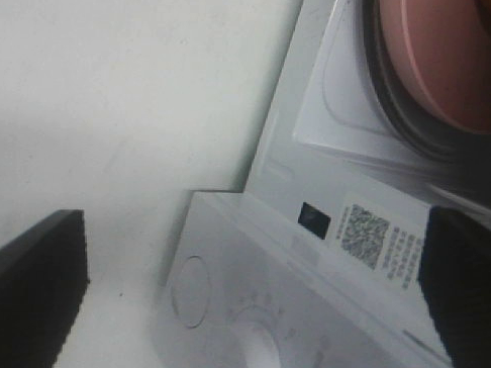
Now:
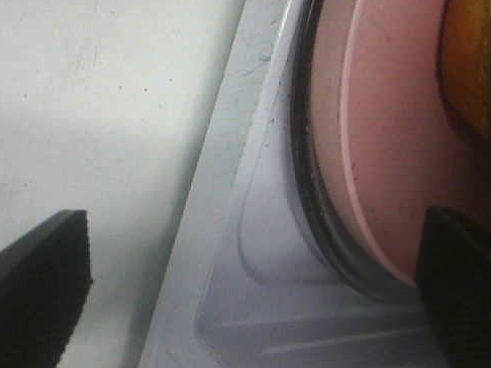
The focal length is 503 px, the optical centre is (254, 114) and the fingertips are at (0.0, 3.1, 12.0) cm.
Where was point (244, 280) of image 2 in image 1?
[327, 116]
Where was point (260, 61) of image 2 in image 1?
out of view
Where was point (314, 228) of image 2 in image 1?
[378, 92]
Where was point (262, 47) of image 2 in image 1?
out of view
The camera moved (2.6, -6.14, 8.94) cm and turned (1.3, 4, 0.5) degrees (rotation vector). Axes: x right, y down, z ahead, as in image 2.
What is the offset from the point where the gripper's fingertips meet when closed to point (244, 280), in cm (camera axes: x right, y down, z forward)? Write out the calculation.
Same point in image 1: (327, 116)
Lens distortion: small
With the camera's turn undone = (327, 116) rotated by (-1.3, -4, -0.5) degrees = (292, 127)
Disparity in y = 127 - 280 = -153 px
Pixels from centre = 127 - 114 = 13 px
Depth = (focal length * move down - pixels from centre * move ahead) / disparity = (503 * (-6.14) - 13 * 8.94) / (-153) = (-3088.42 - 116.22) / (-153) = -3204.64 / (-153) = 20.9 cm
Right of the camera = (x - centre x) * depth / focal length = (244 - 254) * 20.9 / 503 = -0.4 cm
Down from the camera = (y - centre y) * depth / focal length = (280 - 114) * 20.9 / 503 = 6.9 cm
From the fingertips = (right, down, depth) - fingertips = (-0.4, 6.9, 20.9) - (0.0, 3.1, 12.0) = (-0.4, 3.8, 8.9) cm
Between the fingers? no
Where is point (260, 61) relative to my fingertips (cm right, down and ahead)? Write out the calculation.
Same point in image 1: out of view, so can't triangulate
Depth: about 19.7 cm
Right of the camera = (x - centre x) * depth / focal length = (260 - 254) * 19.7 / 503 = 0.2 cm
Down from the camera = (y - centre y) * depth / focal length = (61 - 114) * 19.7 / 503 = -2.1 cm
From the fingertips = (right, down, depth) - fingertips = (0.2, -2.1, 19.7) - (0.0, 3.1, 12.0) = (0.2, -5.2, 7.7) cm
Between the fingers? no
